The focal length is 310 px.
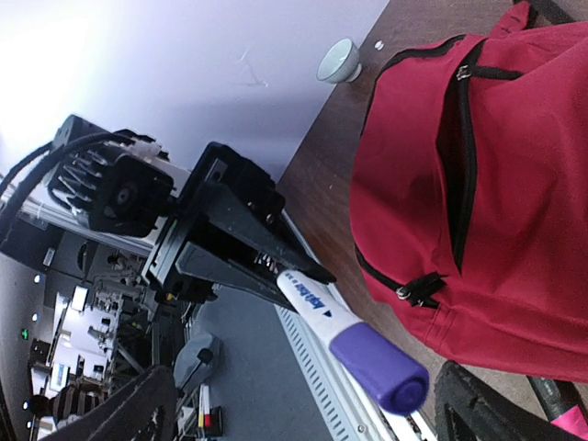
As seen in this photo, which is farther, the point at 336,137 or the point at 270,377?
the point at 336,137

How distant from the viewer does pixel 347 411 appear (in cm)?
33.9

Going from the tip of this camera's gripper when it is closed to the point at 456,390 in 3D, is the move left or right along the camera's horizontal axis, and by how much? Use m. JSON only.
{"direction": "right", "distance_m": 0.046}

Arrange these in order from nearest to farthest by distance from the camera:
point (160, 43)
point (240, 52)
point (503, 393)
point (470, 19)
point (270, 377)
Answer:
point (503, 393) < point (470, 19) < point (270, 377) < point (160, 43) < point (240, 52)

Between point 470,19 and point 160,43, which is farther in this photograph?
point 160,43

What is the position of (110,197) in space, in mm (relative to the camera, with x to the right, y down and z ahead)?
(-75, -8, 109)

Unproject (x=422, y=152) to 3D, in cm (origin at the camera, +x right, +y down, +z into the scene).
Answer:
(12.2, -6.5, 28.8)

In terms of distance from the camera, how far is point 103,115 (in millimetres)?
605

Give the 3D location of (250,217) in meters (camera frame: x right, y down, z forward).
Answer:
(-0.025, -0.001, 0.162)

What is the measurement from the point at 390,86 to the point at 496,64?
171mm

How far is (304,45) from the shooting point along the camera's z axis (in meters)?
0.647

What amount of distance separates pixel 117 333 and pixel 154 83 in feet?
12.230

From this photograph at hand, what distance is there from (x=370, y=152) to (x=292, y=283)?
29.3cm

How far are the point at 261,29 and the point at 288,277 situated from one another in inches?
25.49

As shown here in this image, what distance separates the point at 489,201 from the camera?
19.1 cm

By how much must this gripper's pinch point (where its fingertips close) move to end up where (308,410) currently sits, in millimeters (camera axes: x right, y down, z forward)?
(13, 222, 301)

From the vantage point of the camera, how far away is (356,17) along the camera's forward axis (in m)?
0.634

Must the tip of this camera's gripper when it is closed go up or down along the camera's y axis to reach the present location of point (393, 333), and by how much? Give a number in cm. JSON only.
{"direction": "down", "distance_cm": 8.0}

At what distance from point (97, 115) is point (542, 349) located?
0.852 meters

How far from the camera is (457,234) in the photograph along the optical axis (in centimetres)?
21.1

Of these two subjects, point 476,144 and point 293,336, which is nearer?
point 476,144

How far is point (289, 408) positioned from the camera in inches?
16.72

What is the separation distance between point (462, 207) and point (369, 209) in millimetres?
164

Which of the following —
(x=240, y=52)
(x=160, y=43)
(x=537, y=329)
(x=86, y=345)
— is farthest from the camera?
(x=86, y=345)

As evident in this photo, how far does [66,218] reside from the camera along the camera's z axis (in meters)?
0.657

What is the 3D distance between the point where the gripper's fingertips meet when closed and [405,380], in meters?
0.050

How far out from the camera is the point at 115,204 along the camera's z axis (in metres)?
0.114
